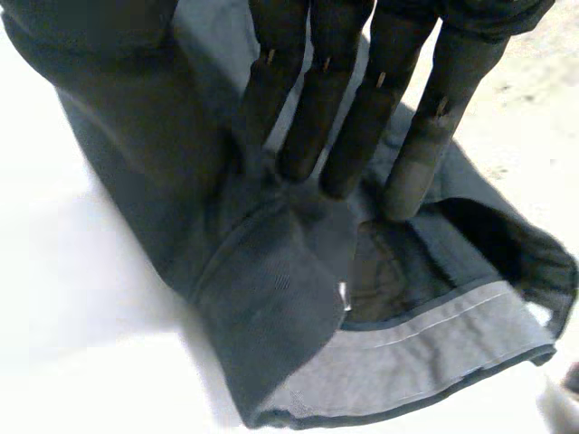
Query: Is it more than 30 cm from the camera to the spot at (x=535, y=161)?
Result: yes
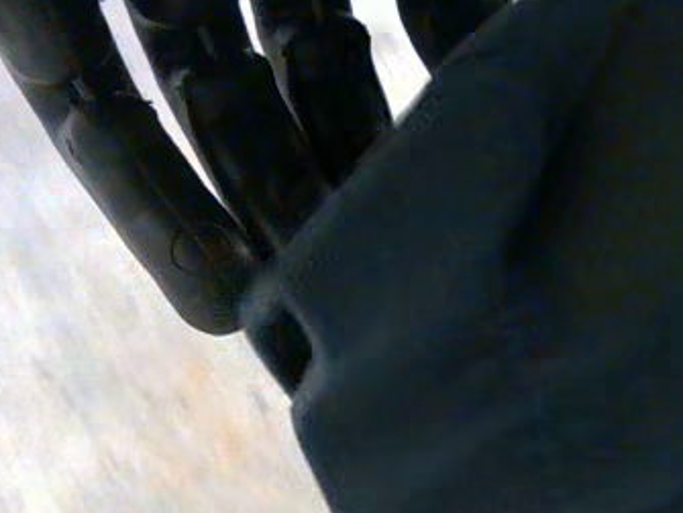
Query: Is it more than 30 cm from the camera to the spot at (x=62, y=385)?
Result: yes
